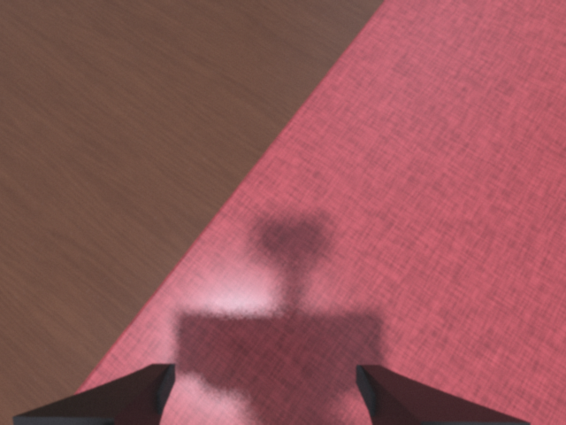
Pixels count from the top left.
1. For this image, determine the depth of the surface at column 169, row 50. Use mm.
1124 mm
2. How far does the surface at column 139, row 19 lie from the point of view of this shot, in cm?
115.0 cm
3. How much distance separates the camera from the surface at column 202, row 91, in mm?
1092 mm
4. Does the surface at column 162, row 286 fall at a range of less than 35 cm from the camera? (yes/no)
yes
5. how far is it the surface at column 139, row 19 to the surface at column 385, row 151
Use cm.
128.1 cm
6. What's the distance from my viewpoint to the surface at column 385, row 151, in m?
0.242 m
